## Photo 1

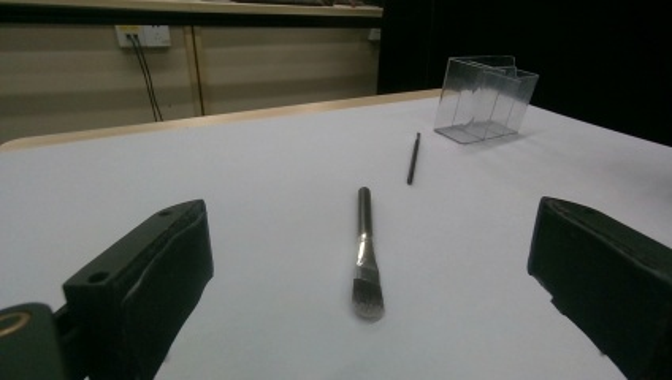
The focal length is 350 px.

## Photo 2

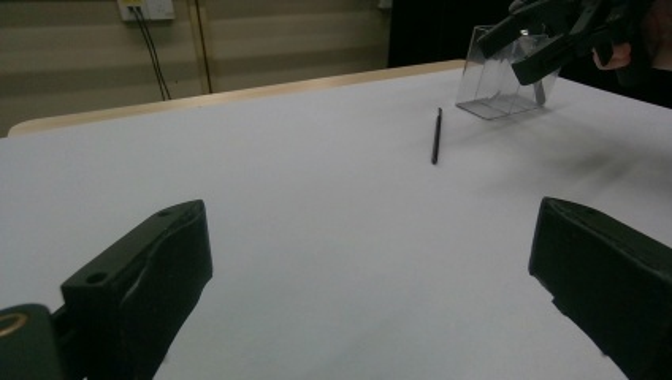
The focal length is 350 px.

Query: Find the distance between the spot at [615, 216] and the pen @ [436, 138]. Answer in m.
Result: 0.172
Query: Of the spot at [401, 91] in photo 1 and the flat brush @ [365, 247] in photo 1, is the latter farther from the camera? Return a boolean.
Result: False
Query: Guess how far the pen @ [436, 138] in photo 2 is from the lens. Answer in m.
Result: 0.376
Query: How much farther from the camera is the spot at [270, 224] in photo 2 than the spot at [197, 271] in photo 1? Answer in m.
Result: 0.171
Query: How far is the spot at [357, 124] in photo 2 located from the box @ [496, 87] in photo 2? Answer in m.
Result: 0.178
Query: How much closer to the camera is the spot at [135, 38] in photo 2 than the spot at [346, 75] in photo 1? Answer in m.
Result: 0.590
